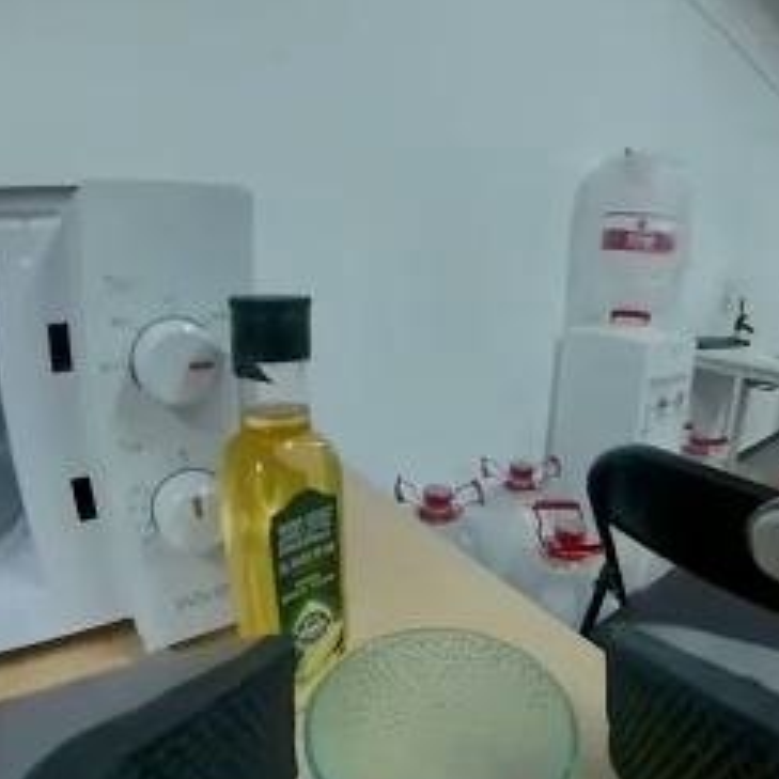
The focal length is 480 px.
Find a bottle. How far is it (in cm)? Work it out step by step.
Pixel: (277, 482)
Opposite edges: (222, 502), (340, 499)
Size in the image = sqrt((340 - 222)^2 + (502 - 499)^2) = 118 px
Real size: about 5.0 cm
Distance from the camera = focal length * real size / size in the image = 480 * 5.0 / 118 = 20.3 cm
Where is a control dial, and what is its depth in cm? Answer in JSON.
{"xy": [177, 360], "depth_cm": 19.3}
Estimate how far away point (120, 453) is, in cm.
19.7
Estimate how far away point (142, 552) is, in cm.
21.3
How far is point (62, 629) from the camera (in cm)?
21.5
